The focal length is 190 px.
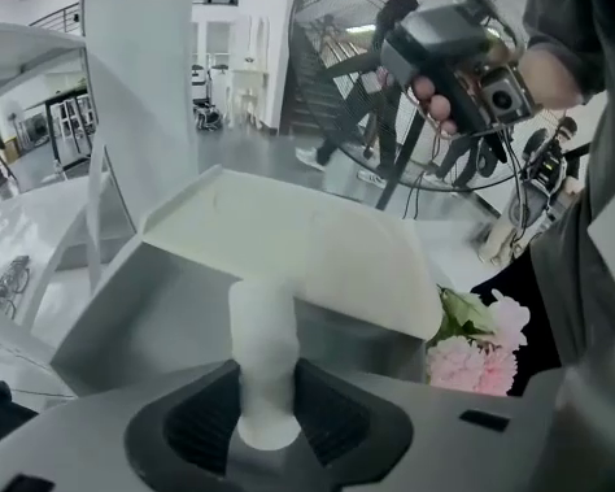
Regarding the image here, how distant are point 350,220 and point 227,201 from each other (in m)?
0.125

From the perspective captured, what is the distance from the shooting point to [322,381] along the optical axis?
78mm

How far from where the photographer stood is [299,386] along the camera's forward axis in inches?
3.64

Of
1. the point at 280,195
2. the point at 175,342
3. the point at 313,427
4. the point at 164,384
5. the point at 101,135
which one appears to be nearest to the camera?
the point at 164,384

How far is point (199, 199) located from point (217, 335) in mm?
136

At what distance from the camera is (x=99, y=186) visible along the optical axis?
0.319 metres

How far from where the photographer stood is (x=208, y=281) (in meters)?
0.189

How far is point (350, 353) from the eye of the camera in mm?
171

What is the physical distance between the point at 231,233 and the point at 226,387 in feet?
0.376

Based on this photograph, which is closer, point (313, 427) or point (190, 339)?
point (313, 427)

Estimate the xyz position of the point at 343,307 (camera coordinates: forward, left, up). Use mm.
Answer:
(131, -25, -41)

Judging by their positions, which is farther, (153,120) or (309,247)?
(153,120)

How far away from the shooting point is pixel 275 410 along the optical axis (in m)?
0.089

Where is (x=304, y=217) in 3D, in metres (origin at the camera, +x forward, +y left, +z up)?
(0.190, 0.003, 0.028)

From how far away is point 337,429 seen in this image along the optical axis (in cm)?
6.5

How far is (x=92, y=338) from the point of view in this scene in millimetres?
82

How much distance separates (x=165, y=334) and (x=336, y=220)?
7.86 inches

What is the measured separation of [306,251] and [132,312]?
0.167 metres

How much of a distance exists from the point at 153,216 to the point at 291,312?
0.457 feet

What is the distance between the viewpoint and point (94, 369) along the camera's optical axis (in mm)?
77

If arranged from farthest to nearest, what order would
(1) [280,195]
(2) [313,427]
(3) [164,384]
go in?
1. (1) [280,195]
2. (2) [313,427]
3. (3) [164,384]

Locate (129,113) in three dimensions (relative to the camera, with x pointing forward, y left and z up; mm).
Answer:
(282, 377, 315)

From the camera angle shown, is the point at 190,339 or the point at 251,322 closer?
the point at 251,322
